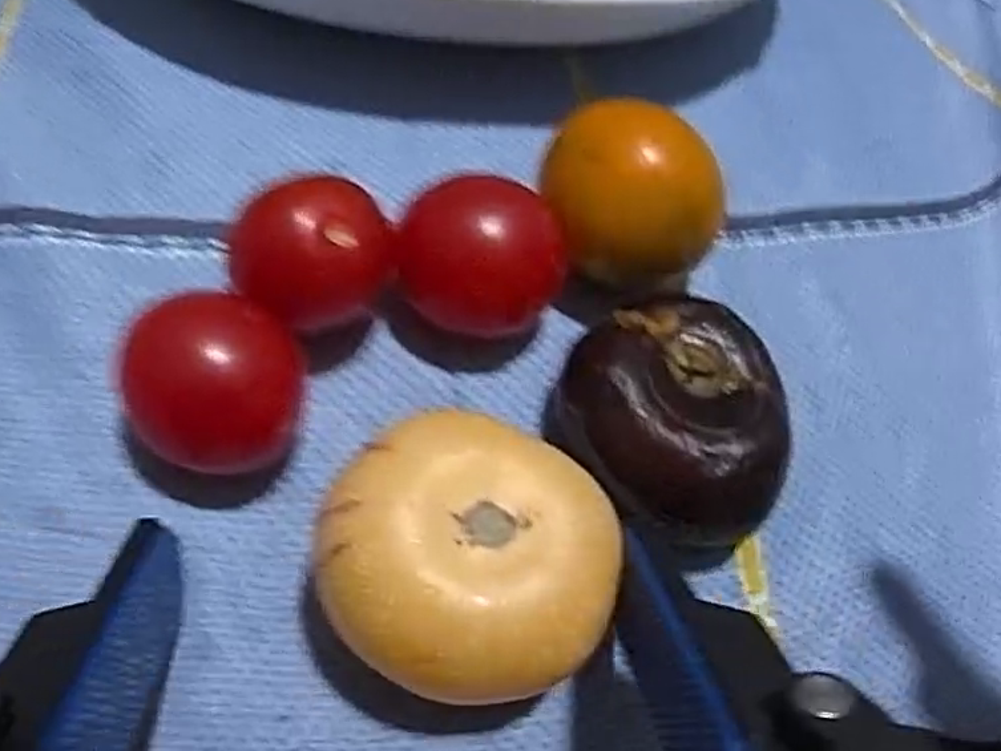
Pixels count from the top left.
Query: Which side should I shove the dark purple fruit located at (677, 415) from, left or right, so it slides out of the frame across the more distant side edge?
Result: Right
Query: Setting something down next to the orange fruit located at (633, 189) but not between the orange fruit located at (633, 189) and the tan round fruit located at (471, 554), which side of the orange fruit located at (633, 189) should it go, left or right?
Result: Right
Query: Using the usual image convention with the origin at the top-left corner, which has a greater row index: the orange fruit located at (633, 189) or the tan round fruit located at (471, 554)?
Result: The tan round fruit
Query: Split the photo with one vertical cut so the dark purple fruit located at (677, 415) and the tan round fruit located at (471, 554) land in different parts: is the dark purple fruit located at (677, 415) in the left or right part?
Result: Right
